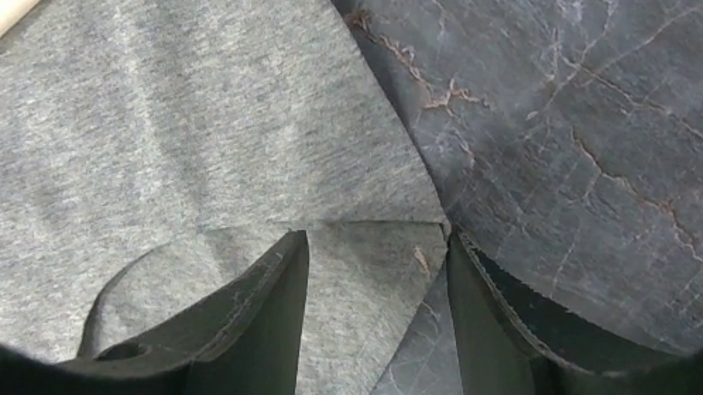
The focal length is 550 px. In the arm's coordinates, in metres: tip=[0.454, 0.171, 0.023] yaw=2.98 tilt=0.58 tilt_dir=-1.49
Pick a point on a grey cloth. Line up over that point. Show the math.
Grey cloth: at (184, 107)
Where the gripper would land: (381, 235)
Error right in the image ≈ -0.055 m
Error up in the image ≈ 0.035 m
Image right, in the arm's axes = (cos(yaw), sin(yaw)) = (cos(2.98), sin(2.98)) = (-0.987, 0.161)
Image up, in the arm's axes = (-sin(yaw), cos(yaw)) = (-0.161, -0.987)
Move = error right · image right + error up · image up = -0.055 · (-0.987, 0.161) + 0.035 · (-0.161, -0.987) = (0.049, -0.043) m
New position = tip + move = (0.454, 0.171) + (0.049, -0.043) = (0.503, 0.128) m
Length of the move = √(0.049² + (-0.043)²) = 0.065 m
Already lined up (within 0.02 m)? 0.065 ≥ 0.02, so no
